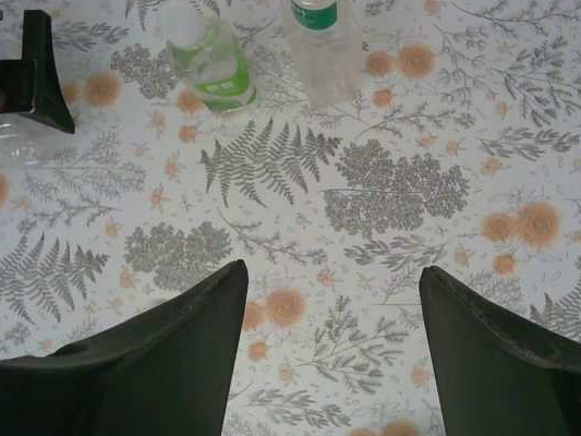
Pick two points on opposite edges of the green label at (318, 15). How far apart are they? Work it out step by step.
True span ≈ 3.2 cm
Endpoints: (295, 14), (337, 17)
Apparent span = √((337 − 295)² + (17 − 14)²) = 42 px
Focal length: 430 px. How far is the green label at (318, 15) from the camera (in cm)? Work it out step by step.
Distance from the camera = focal length × true span ÷ apparent span = 430 × 3.2 ÷ 42 = 32.8 cm
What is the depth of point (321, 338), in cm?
45.2
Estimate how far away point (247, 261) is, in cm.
46.4
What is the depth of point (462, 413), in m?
0.099
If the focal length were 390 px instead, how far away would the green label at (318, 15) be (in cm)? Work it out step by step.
Distance from the camera = focal length × true span ÷ apparent span = 390 × 3.2 ÷ 42 = 29.7 cm
